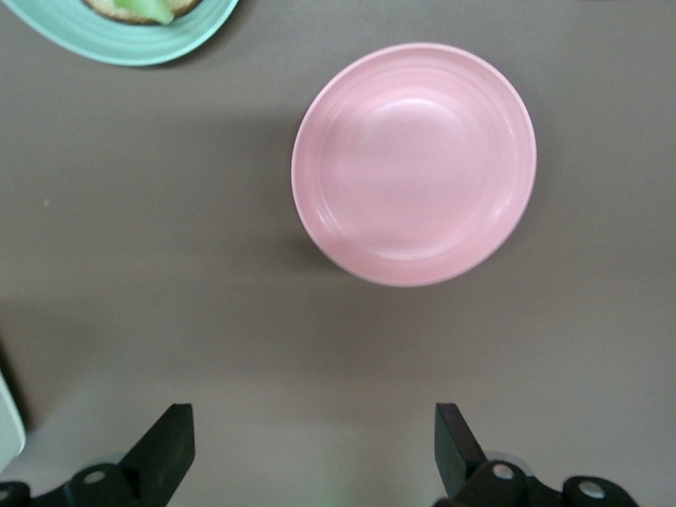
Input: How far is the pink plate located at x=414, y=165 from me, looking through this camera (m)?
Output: approx. 0.349 m
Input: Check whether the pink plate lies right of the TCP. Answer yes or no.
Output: yes
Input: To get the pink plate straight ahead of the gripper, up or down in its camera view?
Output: up
